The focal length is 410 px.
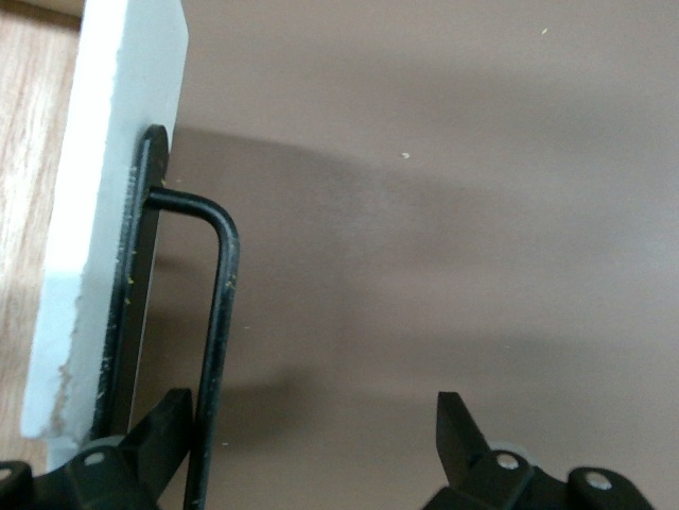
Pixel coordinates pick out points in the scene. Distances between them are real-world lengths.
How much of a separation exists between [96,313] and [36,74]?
0.226 metres

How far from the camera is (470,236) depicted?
0.308 meters

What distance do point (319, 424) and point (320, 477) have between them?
3.8 cm

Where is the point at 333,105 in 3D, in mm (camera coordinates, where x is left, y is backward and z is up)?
(7, -292, 109)

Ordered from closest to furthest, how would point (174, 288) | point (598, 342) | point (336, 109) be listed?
point (174, 288), point (336, 109), point (598, 342)

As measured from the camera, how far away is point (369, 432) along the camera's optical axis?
29.4 cm

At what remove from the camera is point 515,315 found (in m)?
0.313

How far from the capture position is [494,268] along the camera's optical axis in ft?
1.021

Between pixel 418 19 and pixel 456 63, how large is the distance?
4.3 centimetres

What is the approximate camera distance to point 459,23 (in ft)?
1.015

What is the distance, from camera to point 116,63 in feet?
0.380

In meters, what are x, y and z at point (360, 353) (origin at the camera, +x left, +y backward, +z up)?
(-0.012, -0.293, -0.067)

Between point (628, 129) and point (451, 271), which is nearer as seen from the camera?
point (451, 271)

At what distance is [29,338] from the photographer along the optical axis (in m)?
0.255

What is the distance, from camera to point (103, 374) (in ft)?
0.415

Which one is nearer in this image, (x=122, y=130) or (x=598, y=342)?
(x=122, y=130)

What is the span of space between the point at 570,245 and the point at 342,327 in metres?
0.192
